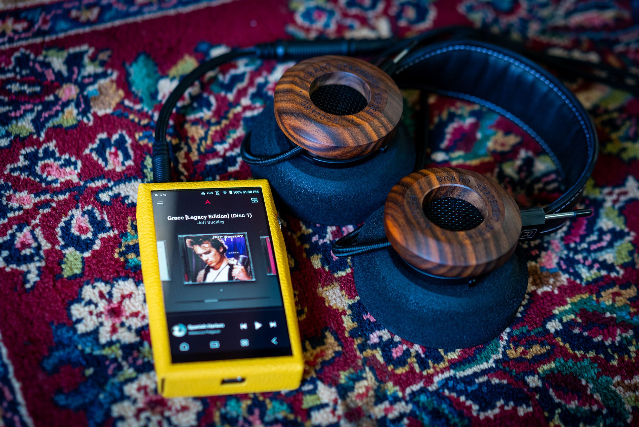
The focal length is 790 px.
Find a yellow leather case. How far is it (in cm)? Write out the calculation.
Position in the image: (214, 369)
Opposite edges: (170, 183), (241, 392)
Apparent size = sqrt((241 - 170)^2 + (392 - 183)^2) = 221 px
Physical size ≈ 10.2 cm
Depth = focal length * physical size / apparent size = 790 * 10.2 / 221 = 36.5 cm
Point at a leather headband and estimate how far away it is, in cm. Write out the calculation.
Position in the image: (513, 103)
Opposite edges: (435, 43), (592, 168)
Apparent size = sqrt((592 - 435)^2 + (168 - 43)^2) = 201 px
Physical size ≈ 12.0 cm
Depth = focal length * physical size / apparent size = 790 * 12.0 / 201 = 47.2 cm
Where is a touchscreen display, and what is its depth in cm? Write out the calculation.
Position in the image: (218, 275)
Opposite edges: (199, 191), (238, 357)
Apparent size = sqrt((238 - 199)^2 + (357 - 191)^2) = 171 px
Physical size ≈ 8.3 cm
Depth = focal length * physical size / apparent size = 790 * 8.3 / 171 = 38.3 cm
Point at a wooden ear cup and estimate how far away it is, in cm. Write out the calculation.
Position in the image: (452, 223)
Opposite edges: (384, 208), (518, 235)
Apparent size = sqrt((518 - 384)^2 + (235 - 208)^2) = 137 px
Physical size ≈ 6.4 cm
Depth = focal length * physical size / apparent size = 790 * 6.4 / 137 = 36.9 cm
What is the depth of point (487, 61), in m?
0.471
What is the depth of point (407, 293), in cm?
38.3
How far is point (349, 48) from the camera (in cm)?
49.4
